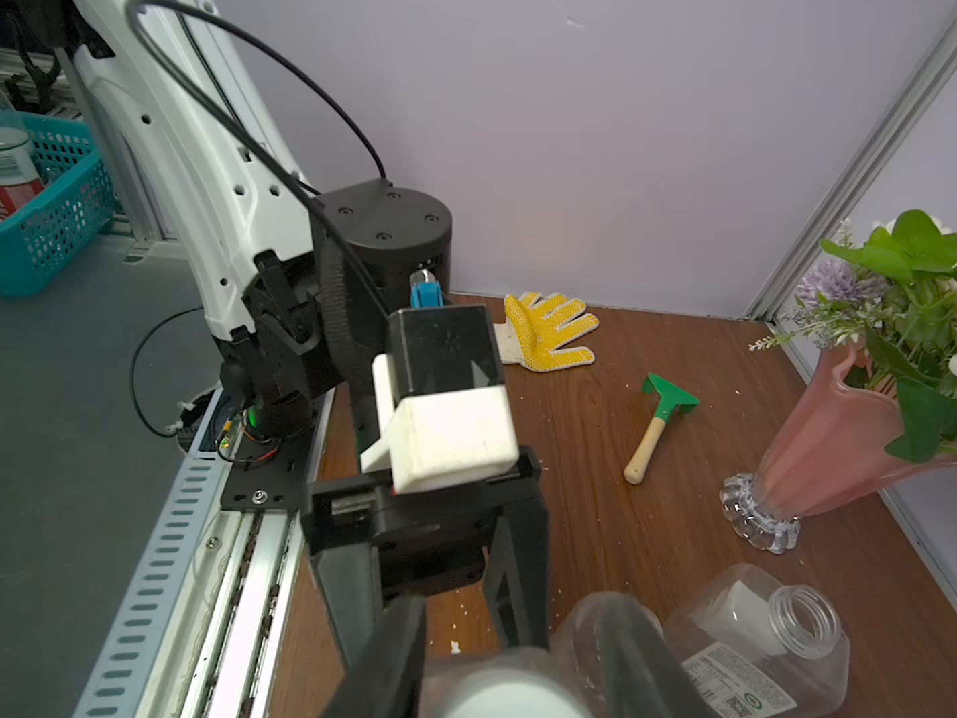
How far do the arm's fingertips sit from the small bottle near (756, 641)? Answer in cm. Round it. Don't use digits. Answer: Thirty-one centimetres.
